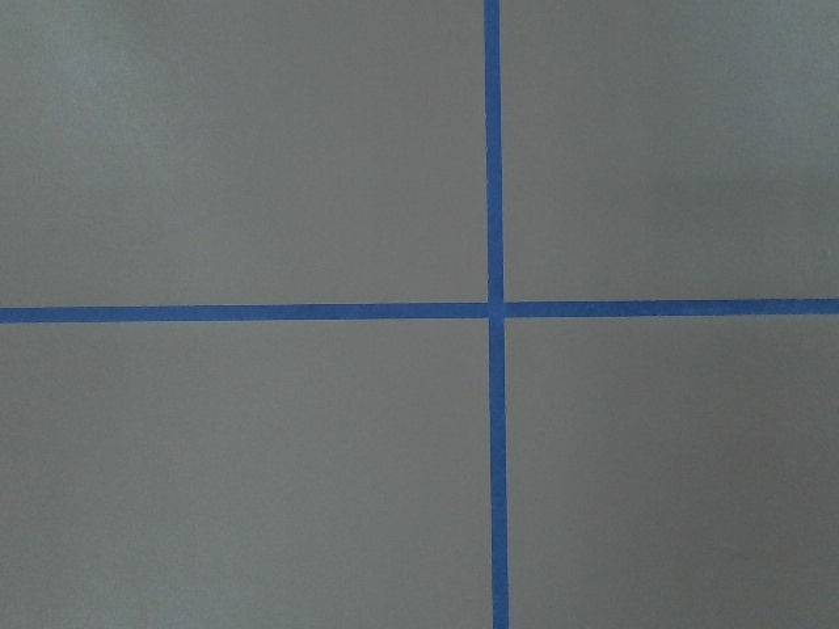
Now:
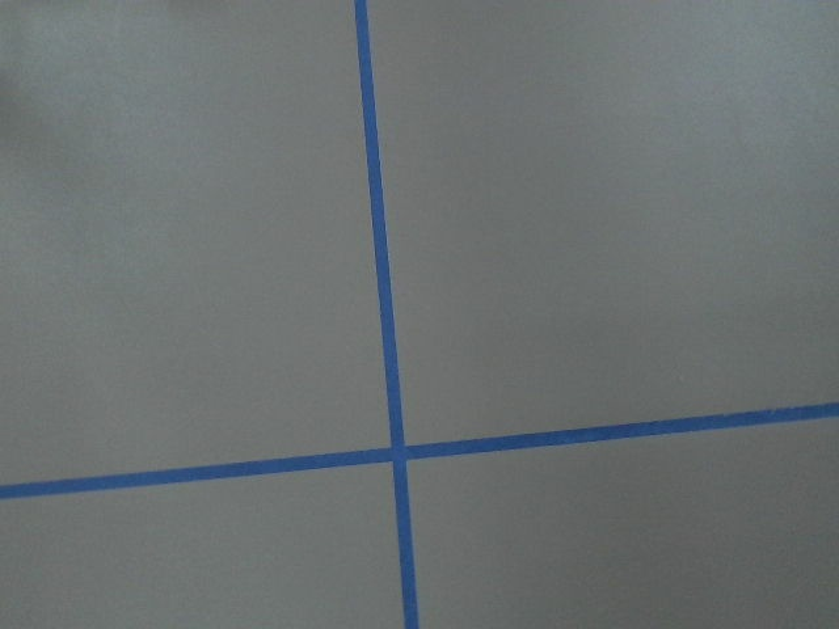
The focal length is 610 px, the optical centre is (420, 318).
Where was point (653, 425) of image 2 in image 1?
[789, 303]
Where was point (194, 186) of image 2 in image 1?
out of view
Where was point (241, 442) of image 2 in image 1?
[318, 282]
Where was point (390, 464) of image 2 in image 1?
[485, 321]
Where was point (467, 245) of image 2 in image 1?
[595, 78]
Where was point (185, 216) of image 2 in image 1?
[266, 18]
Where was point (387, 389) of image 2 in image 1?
[488, 237]
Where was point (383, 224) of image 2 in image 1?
[498, 45]
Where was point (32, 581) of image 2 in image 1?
[78, 413]
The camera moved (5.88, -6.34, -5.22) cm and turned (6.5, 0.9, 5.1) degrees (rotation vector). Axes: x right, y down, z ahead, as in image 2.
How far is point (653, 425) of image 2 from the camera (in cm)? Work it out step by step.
In image 1: (789, 303)
Lens distortion: small
Without the rotation = (789, 303) rotated by (-6.5, -0.9, -5.1) degrees = (777, 340)
Disparity in x = 777 - 653 = 124 px
Pixels from centre = 777 - 420 = 357 px
Depth = (focal length * move right - pixels from centre * move ahead) / disparity = (610 * 5.88 - 357 * (-5.22)) / 124 = (3586.8 - (-1863.54)) / 124 = 5450.34 / 124 = 44.0 cm
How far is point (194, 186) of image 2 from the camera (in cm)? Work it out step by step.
In image 1: out of view, so can't triangulate
Estimated depth ~ 47.5 cm
